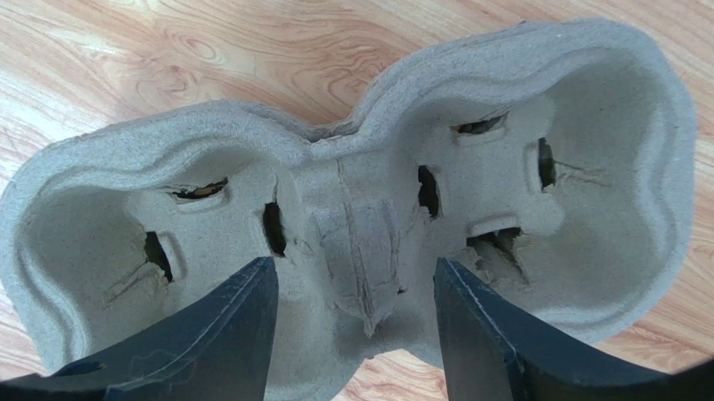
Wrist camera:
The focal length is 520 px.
[INFO] the point at (494, 217) camera distance: 19.0 cm
[INFO] measured depth of the point at (428, 284): 16.7 cm
[INFO] the point at (220, 109) range from camera: 15.6 cm
[INFO] the point at (68, 198) depth value: 16.4 cm
[INFO] viewer distance to the point at (578, 311): 16.7 cm
[INFO] foreground pick, the point at (628, 202) vs the point at (442, 20): the point at (628, 202)
